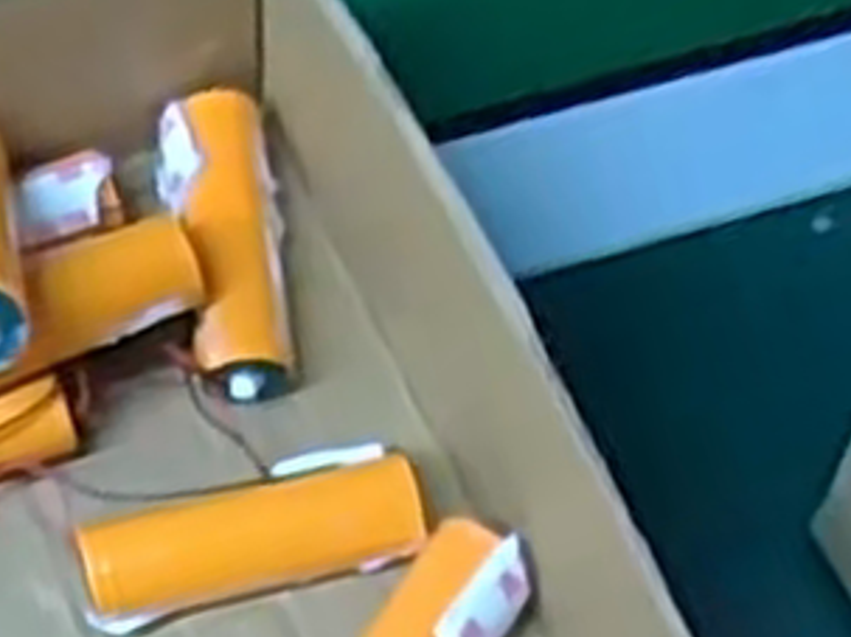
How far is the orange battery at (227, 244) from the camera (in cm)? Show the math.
Endpoints: (199, 91), (256, 400)
True size ≈ 7.1 cm
Apparent size = sqrt((256 - 199)^2 + (400 - 91)^2) = 314 px
Focal length ≈ 1940 px
Depth = focal length * true size / apparent size = 1940 * 7.1 / 314 = 43.9 cm
